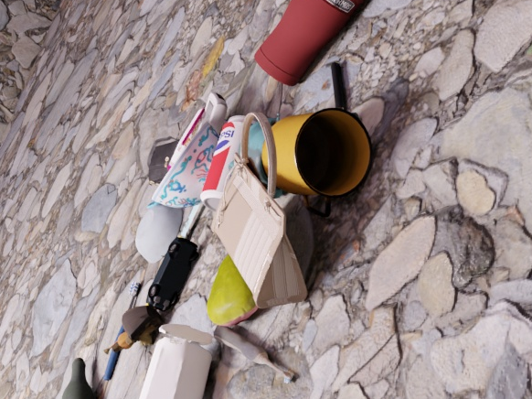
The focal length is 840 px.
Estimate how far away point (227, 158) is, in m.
1.16
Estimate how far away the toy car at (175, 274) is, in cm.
124.6
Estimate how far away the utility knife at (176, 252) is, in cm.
130.5
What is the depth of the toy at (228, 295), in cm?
104.8
